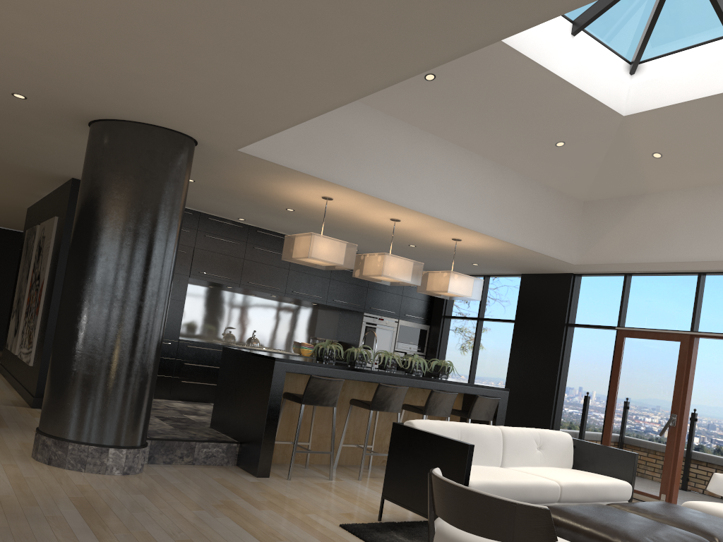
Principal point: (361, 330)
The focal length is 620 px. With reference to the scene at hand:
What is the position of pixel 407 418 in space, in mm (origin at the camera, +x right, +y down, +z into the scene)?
(525, 1009, 7192)

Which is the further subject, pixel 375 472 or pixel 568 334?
pixel 568 334

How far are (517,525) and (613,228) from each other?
222 inches

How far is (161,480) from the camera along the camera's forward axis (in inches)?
192

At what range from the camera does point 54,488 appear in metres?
4.24

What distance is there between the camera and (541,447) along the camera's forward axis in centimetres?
543

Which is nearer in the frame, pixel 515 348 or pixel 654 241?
pixel 654 241

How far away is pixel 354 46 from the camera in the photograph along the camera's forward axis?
10.2 ft

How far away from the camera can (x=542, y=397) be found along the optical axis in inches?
339

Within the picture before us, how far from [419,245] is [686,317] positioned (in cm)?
333

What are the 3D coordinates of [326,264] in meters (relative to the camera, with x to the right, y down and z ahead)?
(-0.36, -0.69, 6.45)

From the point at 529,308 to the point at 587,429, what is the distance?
1.91 meters

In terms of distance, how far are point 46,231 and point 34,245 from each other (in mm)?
906

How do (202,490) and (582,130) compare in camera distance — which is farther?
(582,130)

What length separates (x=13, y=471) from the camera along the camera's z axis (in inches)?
176

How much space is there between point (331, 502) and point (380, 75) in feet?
10.6

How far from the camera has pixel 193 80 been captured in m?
3.85

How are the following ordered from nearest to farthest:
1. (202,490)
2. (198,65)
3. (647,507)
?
(198,65)
(647,507)
(202,490)

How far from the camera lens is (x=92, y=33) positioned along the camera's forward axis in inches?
135

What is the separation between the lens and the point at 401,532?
14.5 ft

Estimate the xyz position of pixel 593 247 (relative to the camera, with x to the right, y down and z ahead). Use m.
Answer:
(2.87, -1.03, 7.71)

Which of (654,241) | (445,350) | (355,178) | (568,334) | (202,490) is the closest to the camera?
(202,490)

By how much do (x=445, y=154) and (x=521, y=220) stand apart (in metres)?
1.36
